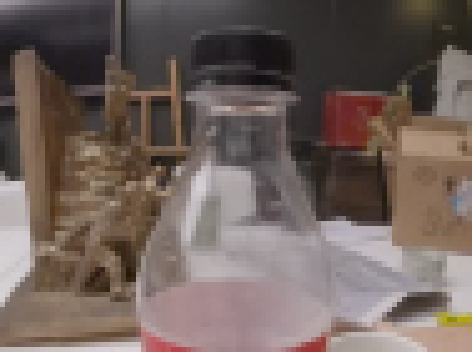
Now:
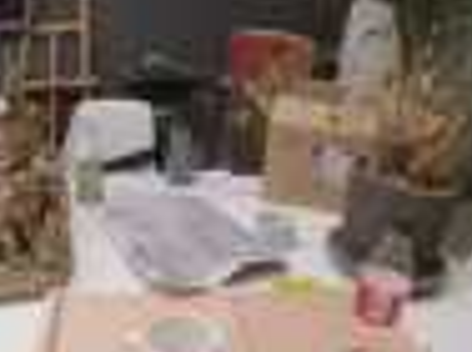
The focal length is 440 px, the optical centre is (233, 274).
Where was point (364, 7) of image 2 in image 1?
[451, 60]
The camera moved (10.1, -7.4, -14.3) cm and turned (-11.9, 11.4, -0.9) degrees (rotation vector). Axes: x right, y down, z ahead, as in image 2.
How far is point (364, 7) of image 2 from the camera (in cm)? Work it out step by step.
Match in image 1: (451, 60)
Lens distortion: too large to triangulate
Depth ≈ 205.4 cm
